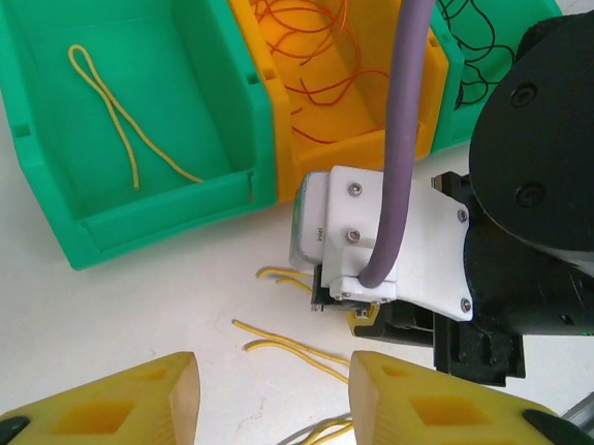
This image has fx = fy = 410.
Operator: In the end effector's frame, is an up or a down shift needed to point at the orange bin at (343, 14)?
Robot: up
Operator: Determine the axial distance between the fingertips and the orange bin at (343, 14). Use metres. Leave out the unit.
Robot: 0.267
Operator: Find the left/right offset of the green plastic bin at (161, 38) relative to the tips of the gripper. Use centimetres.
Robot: 7.9 to the left
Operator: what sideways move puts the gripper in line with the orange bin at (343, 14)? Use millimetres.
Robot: 53 to the right
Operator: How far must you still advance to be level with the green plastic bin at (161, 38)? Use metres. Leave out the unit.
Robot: 0.249
